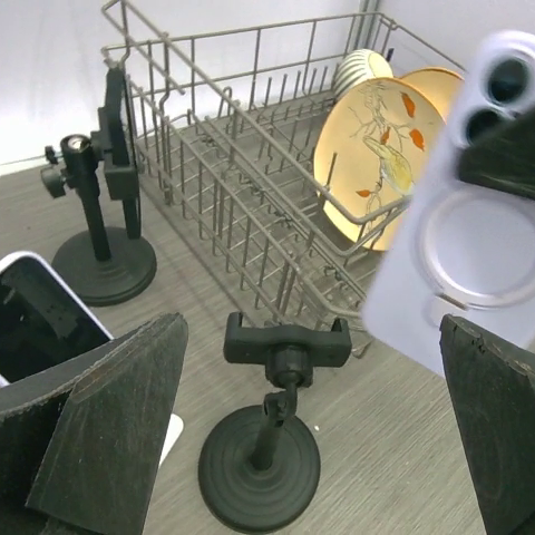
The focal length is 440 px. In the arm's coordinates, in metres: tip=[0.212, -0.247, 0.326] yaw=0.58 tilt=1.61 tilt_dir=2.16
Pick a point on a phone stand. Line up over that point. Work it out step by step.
Phone stand: pixel (274, 438)
Going straight down, the gripper lands at: (252, 524)
Offset right in the picture ≈ 0.008 m
Offset up in the picture ≈ 0.045 m
Picture right, in the arm's axes = (cos(yaw), sin(yaw)) = (cos(0.58), sin(0.58)) = (0.836, 0.548)
Picture up, in the arm's axes = (-sin(yaw), cos(yaw)) = (-0.548, 0.836)
Move = offset right · picture right + offset up · picture up = 0.008 · (0.836, 0.548) + 0.045 · (-0.548, 0.836) = (-0.018, 0.042) m
Goal = tip + move = (0.212, -0.247) + (-0.018, 0.042) = (0.194, -0.205) m
Distance to move = √((-0.018)² + 0.042²) = 0.046 m
Lined up before the move (within 0.02 m)? 0.046 ≥ 0.02, so no
